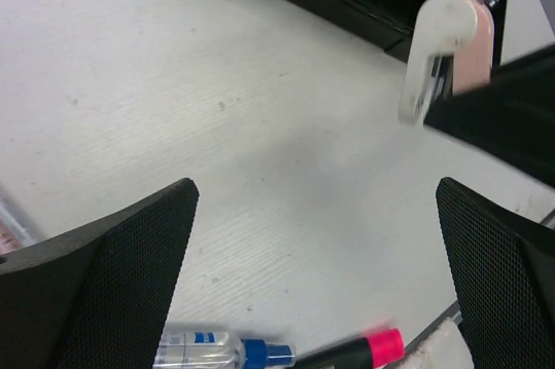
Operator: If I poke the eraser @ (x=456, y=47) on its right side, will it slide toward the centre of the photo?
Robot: yes
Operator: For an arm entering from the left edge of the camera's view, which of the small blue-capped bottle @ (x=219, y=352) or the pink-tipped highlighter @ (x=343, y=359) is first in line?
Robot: the small blue-capped bottle
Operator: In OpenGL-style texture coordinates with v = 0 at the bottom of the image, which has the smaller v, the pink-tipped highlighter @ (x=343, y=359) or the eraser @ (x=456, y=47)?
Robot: the pink-tipped highlighter
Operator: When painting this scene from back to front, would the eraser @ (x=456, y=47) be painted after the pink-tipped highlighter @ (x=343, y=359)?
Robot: yes
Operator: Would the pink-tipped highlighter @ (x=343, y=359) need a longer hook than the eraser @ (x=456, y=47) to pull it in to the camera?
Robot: yes
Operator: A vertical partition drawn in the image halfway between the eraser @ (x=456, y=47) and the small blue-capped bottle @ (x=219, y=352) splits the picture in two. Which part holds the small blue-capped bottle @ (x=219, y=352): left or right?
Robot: left
